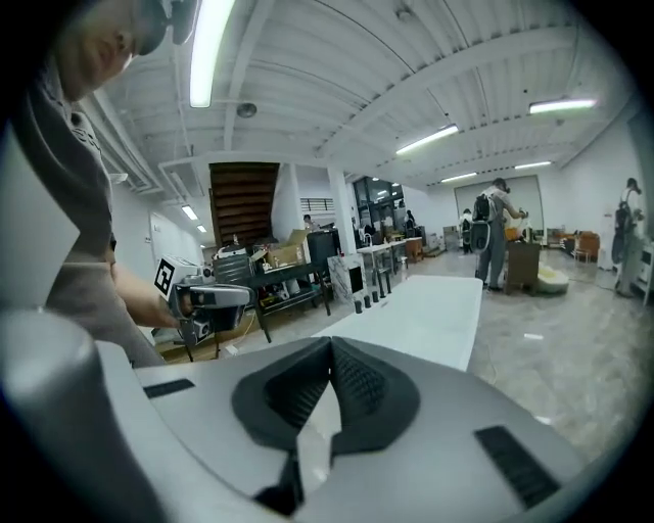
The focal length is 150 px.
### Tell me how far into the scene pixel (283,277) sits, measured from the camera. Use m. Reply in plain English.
The depth is 1.85 m.

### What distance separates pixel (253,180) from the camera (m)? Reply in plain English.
2.66 m or so.

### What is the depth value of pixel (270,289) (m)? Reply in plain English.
About 2.51 m from the camera.

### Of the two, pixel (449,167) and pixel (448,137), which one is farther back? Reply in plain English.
The farther one is pixel (449,167).

